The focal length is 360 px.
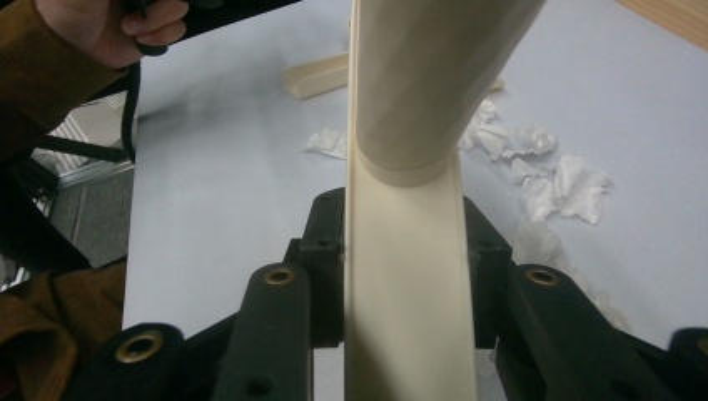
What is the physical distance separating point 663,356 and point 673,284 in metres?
0.193

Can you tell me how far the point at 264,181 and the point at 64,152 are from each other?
128.3 centimetres

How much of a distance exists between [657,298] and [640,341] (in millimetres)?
182

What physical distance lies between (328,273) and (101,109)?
150.1 centimetres

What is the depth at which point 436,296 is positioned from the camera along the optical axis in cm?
7.6

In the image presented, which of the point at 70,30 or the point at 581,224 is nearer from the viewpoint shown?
the point at 581,224

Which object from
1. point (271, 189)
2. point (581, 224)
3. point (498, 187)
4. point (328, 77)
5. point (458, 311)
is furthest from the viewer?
point (328, 77)

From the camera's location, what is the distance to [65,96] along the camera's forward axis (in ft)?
1.030

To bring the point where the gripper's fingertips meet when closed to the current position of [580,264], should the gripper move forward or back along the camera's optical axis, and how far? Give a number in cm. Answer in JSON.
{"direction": "forward", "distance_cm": 10.6}

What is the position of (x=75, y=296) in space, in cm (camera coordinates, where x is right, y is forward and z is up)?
(-25.7, 33.4, -8.9)

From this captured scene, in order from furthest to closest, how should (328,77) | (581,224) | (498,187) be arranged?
(328,77) → (498,187) → (581,224)

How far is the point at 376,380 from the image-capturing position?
0.071 metres

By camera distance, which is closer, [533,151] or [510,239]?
[510,239]

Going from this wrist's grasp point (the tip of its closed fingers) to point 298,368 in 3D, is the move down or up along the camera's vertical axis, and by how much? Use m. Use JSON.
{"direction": "down", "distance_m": 0.017}

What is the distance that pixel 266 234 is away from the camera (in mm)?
271

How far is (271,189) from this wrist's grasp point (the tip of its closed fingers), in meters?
0.200

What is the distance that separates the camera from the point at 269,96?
0.369 m

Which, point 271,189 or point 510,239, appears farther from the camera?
point 271,189

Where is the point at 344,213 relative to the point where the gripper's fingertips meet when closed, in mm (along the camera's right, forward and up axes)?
(-11, -26, 4)

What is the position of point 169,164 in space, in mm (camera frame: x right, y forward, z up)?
(-171, 337, 33)

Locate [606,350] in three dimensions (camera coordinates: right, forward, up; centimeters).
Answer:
(3.7, 5.3, -2.2)

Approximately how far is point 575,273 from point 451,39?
216 mm

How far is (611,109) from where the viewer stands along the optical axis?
0.282 meters

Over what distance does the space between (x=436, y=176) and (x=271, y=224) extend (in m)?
0.207

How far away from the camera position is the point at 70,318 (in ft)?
1.045

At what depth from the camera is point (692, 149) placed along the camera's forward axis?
25.0 centimetres

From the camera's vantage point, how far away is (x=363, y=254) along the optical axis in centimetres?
8.1
